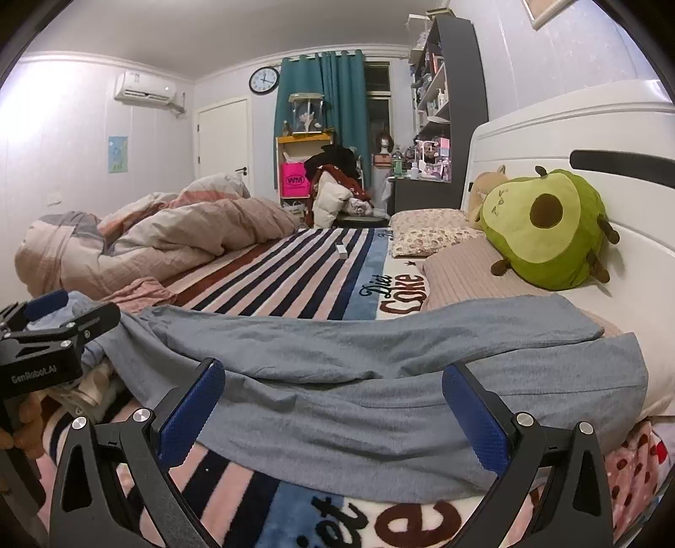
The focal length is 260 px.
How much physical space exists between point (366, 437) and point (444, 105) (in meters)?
1.750

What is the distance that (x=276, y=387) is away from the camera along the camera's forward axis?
13.12 inches

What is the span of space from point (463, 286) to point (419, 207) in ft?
3.469

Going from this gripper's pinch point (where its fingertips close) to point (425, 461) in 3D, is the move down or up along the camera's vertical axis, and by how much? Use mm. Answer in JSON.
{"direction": "down", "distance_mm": 135}

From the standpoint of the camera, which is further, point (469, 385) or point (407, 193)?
point (407, 193)

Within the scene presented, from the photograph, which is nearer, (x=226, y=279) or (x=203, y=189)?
(x=226, y=279)

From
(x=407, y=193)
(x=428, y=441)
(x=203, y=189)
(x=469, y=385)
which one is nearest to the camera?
(x=469, y=385)

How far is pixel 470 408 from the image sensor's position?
0.269ft

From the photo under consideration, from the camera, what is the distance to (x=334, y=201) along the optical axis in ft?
6.370

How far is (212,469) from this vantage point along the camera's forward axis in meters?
0.212

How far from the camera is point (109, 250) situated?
0.628 meters

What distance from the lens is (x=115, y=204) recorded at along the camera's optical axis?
1.915 metres

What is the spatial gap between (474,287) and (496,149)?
849 millimetres

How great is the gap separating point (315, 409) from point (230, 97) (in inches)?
150.04

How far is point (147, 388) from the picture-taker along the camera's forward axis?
29.7cm

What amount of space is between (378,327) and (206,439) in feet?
1.065

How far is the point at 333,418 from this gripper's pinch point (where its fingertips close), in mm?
189

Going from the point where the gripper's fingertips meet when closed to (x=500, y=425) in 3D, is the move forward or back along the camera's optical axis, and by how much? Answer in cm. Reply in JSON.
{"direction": "back", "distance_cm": 6.6}

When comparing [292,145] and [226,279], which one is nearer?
[226,279]

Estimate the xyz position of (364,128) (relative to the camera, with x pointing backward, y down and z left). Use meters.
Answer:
(-2.498, -1.772, -0.365)

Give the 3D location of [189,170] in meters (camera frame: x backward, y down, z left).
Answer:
(-3.018, -1.661, 2.017)

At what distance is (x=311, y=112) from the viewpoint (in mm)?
2410

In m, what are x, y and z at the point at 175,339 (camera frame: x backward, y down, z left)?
(-0.392, 0.093, 0.273)

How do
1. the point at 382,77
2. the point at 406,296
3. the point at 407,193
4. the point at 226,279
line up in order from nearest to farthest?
the point at 406,296 < the point at 226,279 < the point at 407,193 < the point at 382,77

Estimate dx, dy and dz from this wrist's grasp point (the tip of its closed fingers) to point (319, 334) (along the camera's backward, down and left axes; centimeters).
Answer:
(-34.3, 5.0, 2.4)

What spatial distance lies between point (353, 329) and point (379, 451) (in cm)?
25.8

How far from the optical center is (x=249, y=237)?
1037 millimetres
